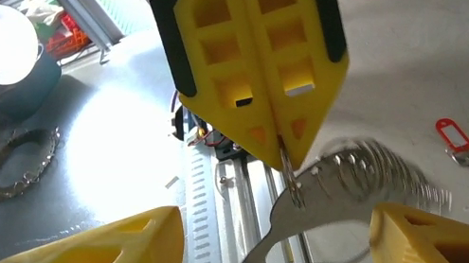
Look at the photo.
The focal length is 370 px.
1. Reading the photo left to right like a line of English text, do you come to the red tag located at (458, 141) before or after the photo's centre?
After.
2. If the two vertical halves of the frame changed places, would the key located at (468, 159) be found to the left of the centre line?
Yes.
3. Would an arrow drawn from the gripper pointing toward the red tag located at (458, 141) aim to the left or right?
Right.
